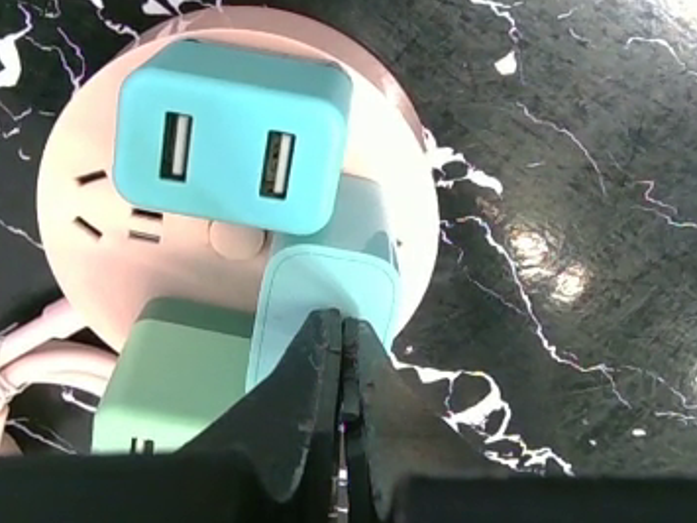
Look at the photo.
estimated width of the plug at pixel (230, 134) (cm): 4
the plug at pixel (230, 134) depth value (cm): 13
